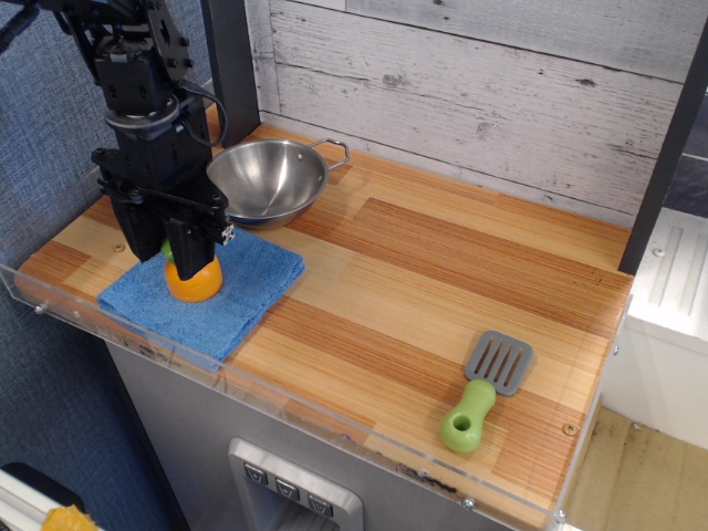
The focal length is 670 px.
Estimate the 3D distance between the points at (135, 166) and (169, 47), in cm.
7.4
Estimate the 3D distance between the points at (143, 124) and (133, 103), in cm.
1.2
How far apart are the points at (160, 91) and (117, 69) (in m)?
0.025
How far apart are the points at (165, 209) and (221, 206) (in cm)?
4.7
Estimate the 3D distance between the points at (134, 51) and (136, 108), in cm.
3.0
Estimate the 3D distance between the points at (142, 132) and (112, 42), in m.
0.048
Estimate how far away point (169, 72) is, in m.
0.347
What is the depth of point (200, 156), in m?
0.404
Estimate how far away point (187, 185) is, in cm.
39.1
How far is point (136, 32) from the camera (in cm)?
36.0
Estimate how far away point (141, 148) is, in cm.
37.0
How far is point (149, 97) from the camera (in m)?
0.351
